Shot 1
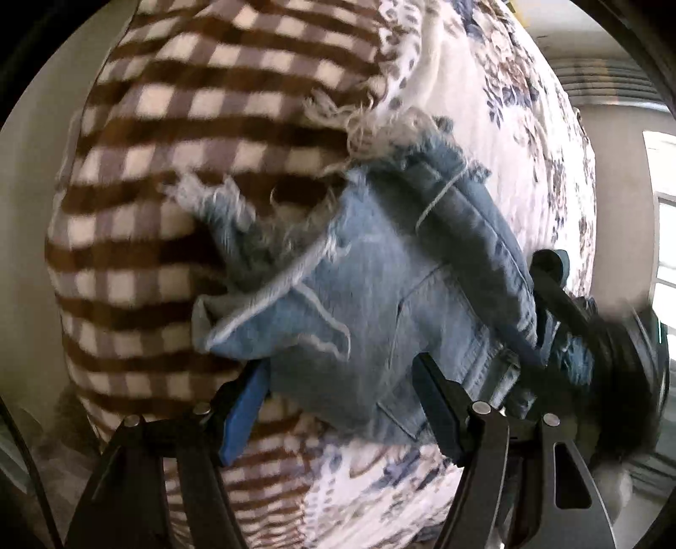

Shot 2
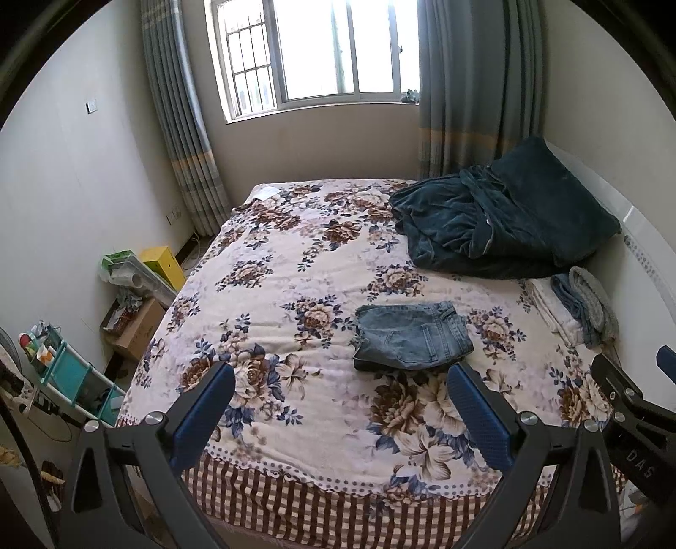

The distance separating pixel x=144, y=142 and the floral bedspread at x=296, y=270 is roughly 69.1 inches.
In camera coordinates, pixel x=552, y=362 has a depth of 24.6 inches.
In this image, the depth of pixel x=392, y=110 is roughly 53.8 inches.
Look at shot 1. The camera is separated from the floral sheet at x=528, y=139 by 8.8 inches.
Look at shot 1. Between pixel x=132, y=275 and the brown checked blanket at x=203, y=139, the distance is 2.6 inches.
